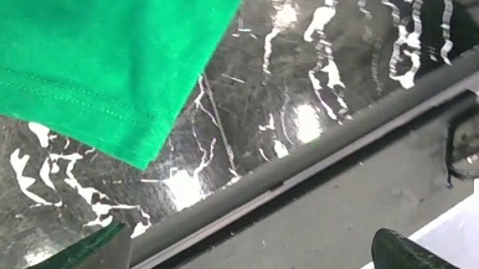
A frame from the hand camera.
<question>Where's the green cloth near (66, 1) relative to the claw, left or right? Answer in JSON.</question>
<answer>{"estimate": "left"}</answer>
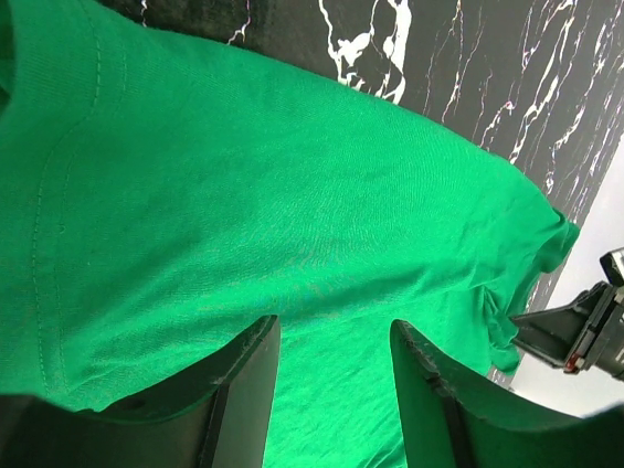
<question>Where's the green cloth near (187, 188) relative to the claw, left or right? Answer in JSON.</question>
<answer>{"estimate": "left"}</answer>
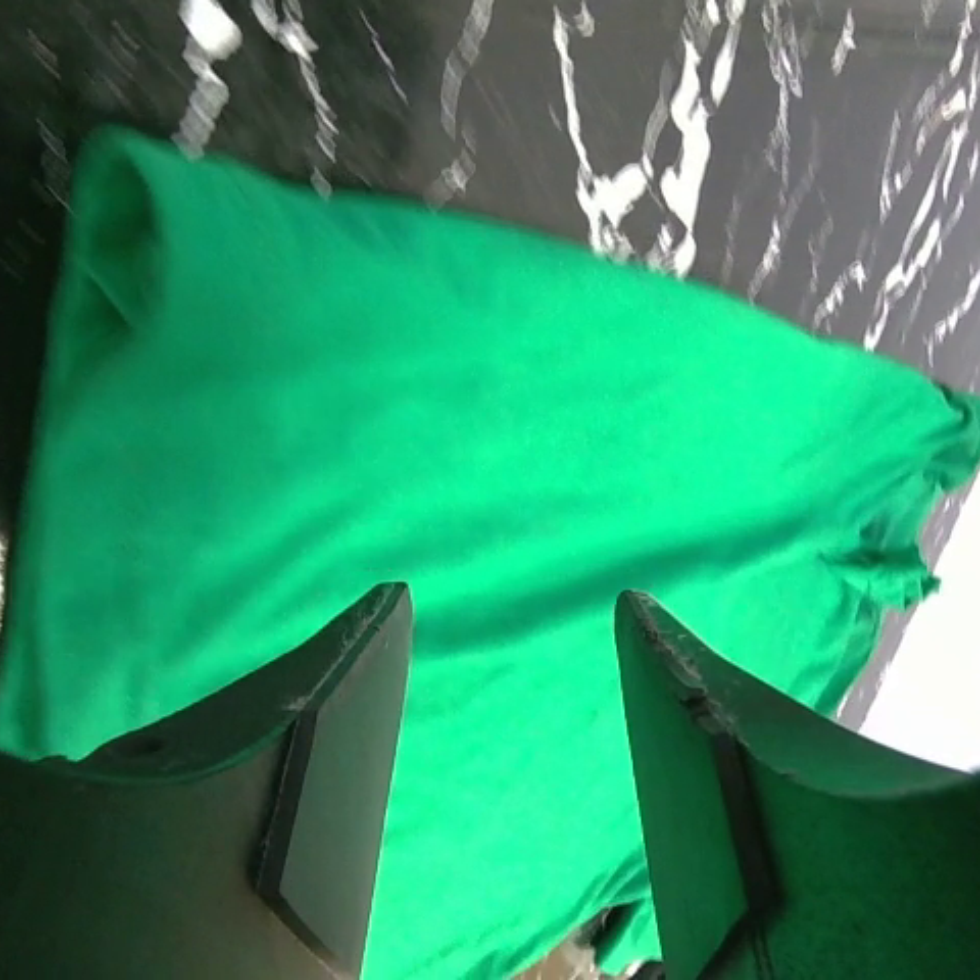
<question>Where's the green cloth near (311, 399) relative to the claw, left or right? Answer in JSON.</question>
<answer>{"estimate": "left"}</answer>
